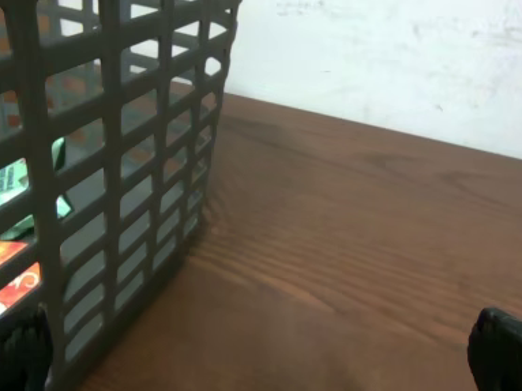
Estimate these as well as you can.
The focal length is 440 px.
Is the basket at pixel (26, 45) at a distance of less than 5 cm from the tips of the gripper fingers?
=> No.
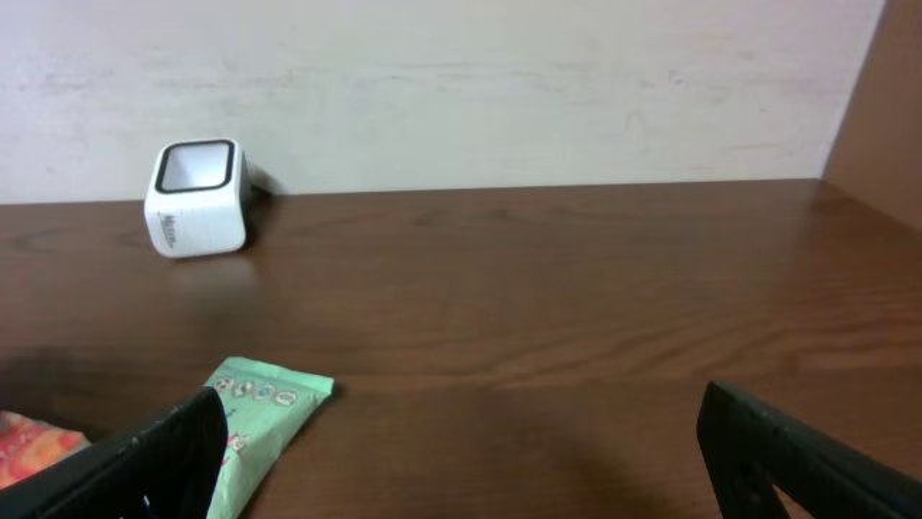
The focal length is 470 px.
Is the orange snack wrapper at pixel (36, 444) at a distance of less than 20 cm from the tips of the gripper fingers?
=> No.
